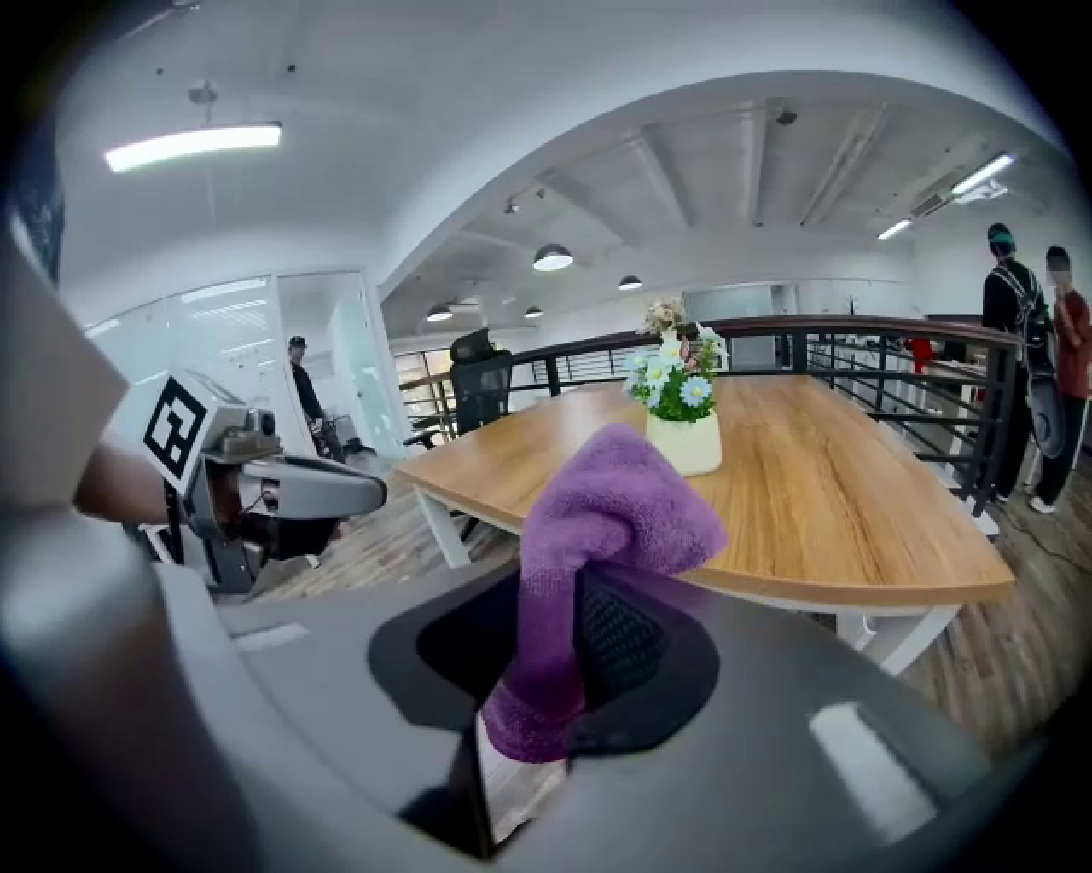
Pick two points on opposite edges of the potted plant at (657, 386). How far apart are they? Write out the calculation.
Actual span ≈ 12.3 cm
Opposite edges: (623, 386), (712, 388)
Span in the image = sqrt((712 - 623)^2 + (388 - 386)^2) = 89 px
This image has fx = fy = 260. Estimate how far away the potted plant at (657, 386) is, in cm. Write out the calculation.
Distance from the camera = focal length * actual span / span in the image = 260 * 12.3 / 89 = 35.9 cm
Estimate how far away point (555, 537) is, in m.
0.097
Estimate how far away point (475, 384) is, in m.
1.512
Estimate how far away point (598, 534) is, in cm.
9.6
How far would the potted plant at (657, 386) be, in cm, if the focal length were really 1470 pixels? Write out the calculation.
Distance from the camera = focal length * actual span / span in the image = 1470 * 12.3 / 89 = 203.2 cm
